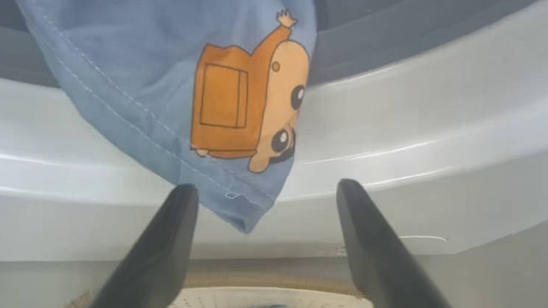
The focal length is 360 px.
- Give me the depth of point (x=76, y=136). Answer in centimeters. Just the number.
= 16.3
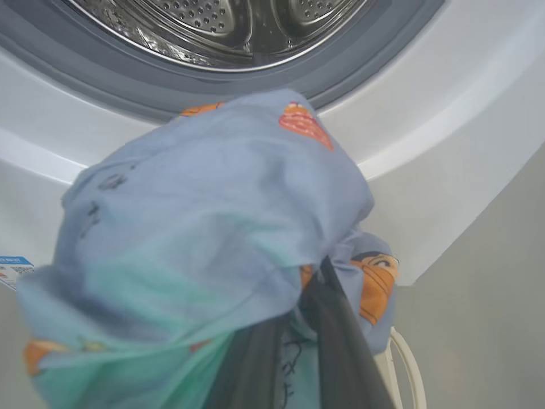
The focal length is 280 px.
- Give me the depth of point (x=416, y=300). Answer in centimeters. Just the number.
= 42.1
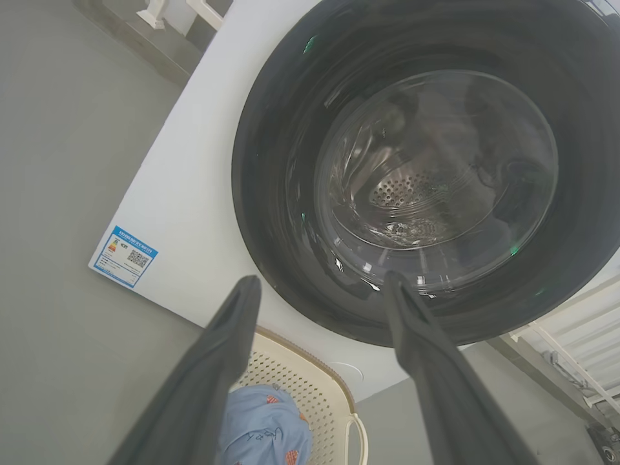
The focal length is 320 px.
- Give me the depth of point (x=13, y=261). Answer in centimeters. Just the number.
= 44.7
